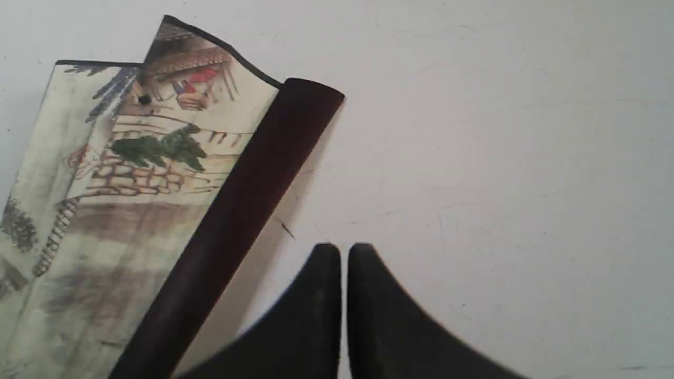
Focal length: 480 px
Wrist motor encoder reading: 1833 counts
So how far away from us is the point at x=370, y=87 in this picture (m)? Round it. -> Looks like 0.23 metres.
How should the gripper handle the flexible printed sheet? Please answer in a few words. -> Grasp it gently, avoiding creases.
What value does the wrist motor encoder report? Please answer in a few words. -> 1833 counts
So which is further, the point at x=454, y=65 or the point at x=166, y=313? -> The point at x=454, y=65 sits farther back.
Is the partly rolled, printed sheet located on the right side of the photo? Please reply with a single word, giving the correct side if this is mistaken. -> Left
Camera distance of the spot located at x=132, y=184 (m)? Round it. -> Somewhere near 0.21 metres.
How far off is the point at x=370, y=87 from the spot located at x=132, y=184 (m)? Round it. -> My estimate is 0.12 metres.
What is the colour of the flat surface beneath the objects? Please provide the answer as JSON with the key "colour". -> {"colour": "white"}
